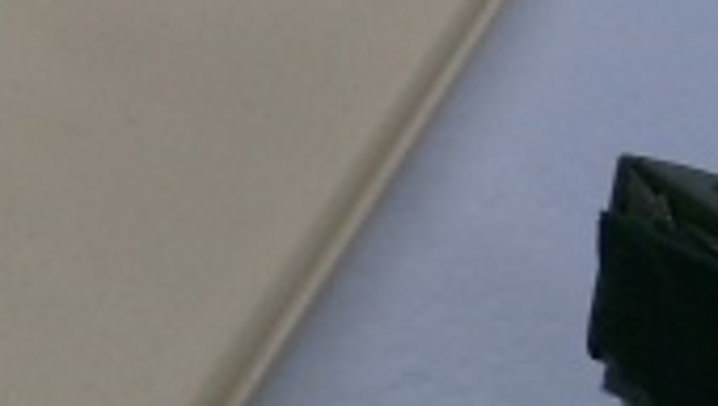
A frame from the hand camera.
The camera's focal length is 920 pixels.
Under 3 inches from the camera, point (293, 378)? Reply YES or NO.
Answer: NO
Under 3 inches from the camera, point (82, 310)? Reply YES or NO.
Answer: NO
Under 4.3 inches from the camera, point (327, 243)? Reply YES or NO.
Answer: NO
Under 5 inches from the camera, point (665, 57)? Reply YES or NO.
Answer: NO
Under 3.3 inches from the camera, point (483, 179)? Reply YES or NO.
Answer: NO
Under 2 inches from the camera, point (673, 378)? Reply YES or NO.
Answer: NO
